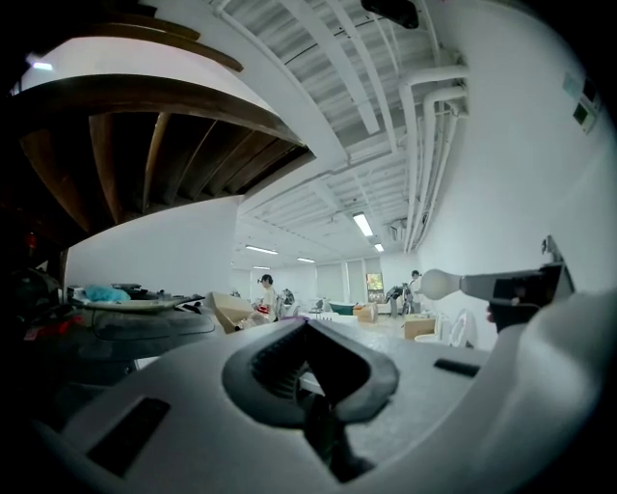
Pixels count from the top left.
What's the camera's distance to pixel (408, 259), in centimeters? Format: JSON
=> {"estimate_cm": 454.0}
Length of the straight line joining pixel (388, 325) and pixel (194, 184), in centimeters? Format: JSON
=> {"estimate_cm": 531.3}
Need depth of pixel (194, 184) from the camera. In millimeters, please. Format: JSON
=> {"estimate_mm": 1121}
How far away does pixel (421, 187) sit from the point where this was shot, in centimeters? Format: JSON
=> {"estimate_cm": 147.7}
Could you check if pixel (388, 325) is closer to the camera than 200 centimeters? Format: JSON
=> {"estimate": false}
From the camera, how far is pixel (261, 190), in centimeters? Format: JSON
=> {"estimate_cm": 173.7}
